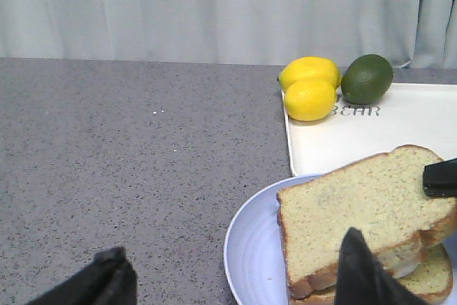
- Hey, how wide's the lime @ (366, 79)? Use mm.
= 65
- How far from the camera would you say the plate @ (261, 257) is? Use mm.
= 382
- Distance from camera: which is greater, the bread @ (365, 205) or the lime @ (366, 79)?
= lime
